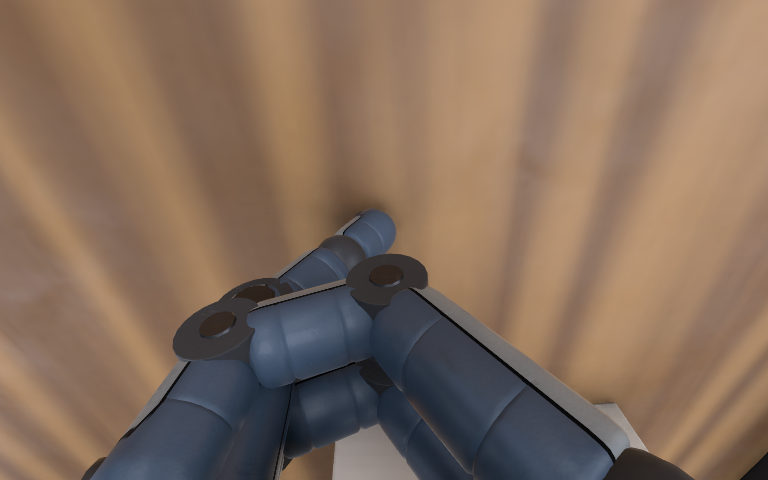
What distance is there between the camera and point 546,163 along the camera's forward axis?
126 millimetres

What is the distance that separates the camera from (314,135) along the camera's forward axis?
0.12 m

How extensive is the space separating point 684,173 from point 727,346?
0.421ft

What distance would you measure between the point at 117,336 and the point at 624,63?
24.5 cm

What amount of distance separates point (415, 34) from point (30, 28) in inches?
4.54

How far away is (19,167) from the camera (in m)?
0.12

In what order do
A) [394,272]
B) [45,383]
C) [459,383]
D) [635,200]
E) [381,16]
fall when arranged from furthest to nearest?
1. [45,383]
2. [635,200]
3. [381,16]
4. [394,272]
5. [459,383]

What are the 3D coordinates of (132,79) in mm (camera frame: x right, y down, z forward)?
(-81, -52, 106)

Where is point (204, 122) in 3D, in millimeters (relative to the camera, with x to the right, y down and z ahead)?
(-62, -41, 113)

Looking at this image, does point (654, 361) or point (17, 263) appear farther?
point (654, 361)

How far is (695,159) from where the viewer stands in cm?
12.7

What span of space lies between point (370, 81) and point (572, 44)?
0.07 m

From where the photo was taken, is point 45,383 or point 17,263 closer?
point 17,263

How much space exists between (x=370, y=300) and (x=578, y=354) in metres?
0.17

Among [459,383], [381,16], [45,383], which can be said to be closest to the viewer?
[459,383]

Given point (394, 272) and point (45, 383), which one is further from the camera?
point (45, 383)

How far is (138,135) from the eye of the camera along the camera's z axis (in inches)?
4.52

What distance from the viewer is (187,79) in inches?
4.19

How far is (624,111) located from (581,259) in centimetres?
6.4

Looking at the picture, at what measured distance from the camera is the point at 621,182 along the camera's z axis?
0.13 metres

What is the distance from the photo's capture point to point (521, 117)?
0.12 metres

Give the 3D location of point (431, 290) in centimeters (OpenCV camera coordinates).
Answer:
(0.9, 1.0, 6.5)

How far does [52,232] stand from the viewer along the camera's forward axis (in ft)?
0.44
